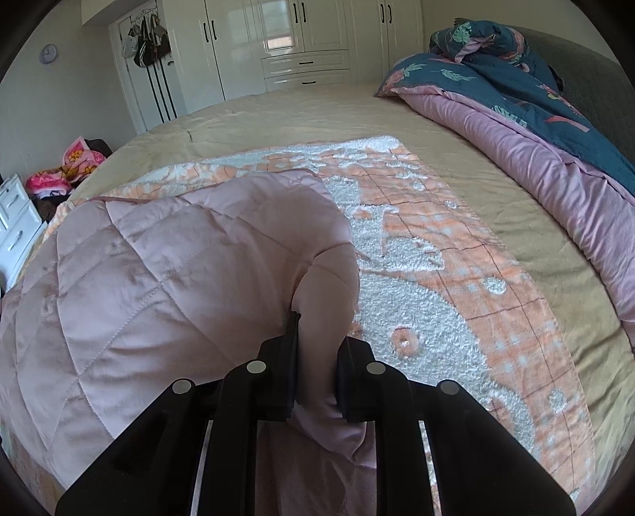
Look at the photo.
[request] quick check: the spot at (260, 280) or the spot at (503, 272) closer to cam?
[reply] spot at (260, 280)
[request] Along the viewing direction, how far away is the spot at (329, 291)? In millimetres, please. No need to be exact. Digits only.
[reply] 113
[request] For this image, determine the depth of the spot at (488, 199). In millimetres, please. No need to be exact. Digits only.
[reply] 297
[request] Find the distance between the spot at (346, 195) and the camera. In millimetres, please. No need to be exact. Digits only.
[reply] 301
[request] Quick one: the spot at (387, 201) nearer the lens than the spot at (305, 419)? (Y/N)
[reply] N
